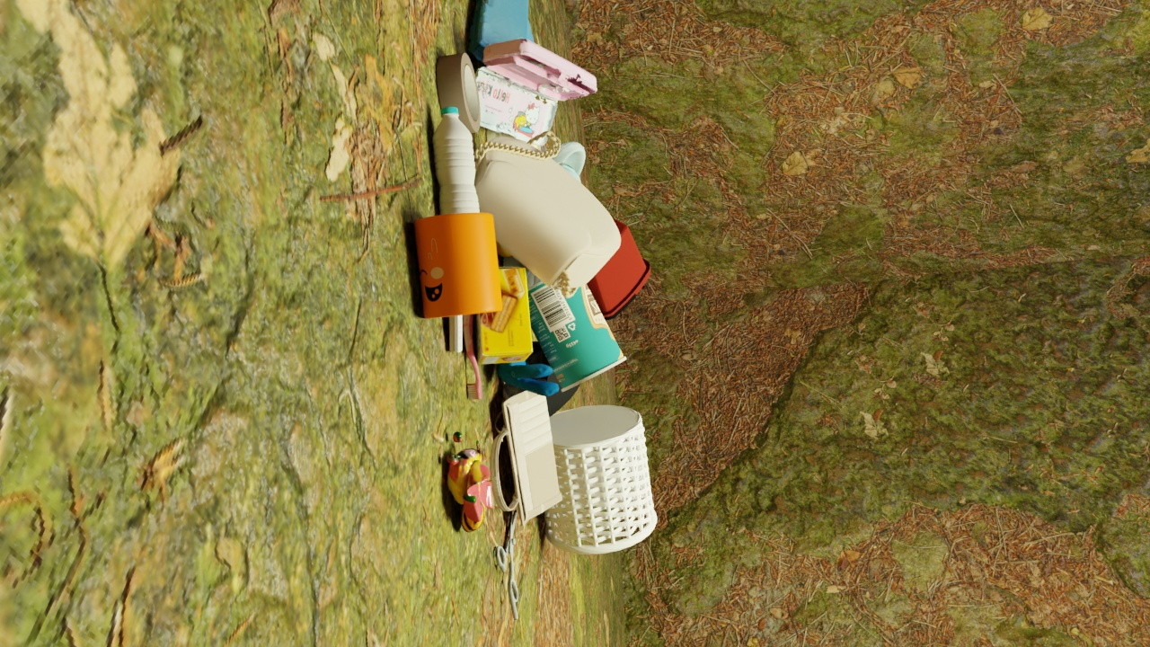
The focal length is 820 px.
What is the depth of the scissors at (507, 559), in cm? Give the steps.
Opposite edges: (510, 511), (513, 619)
Actual span parallel to the image plane ≈ 14.2 cm
Span in pixels = √((513 - 510)² + (619 - 511)²) = 108 px
Depth = focal length · actual span / span in pixels = 820 · 14.2 / 108 = 107.8 cm
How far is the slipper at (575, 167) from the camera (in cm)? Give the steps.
Opposite edges: (580, 143), (516, 267)
Actual span parallel to the image plane ≈ 21.6 cm
Span in pixels = √((580 - 516)² + (267 - 143)²) = 140 px
Depth = focal length · actual span / span in pixels = 820 · 21.6 / 140 = 126.5 cm
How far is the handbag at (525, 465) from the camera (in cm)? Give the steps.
Opposite edges: (513, 395), (533, 518)
Actual span parallel to the image plane ≈ 16.4 cm
Span in pixels = √((533 - 513)² + (518 - 395)²) = 125 px
Depth = focal length · actual span / span in pixels = 820 · 16.4 / 125 = 107.6 cm
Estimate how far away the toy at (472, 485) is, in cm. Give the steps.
Opposite edges: (450, 455), (477, 529)
Actual span parallel to the image plane ≈ 8.2 cm
Span in pixels = √((477 - 450)² + (529 - 455)²) = 79 px
Depth = focal length · actual span / span in pixels = 820 · 8.2 / 79 = 85.1 cm
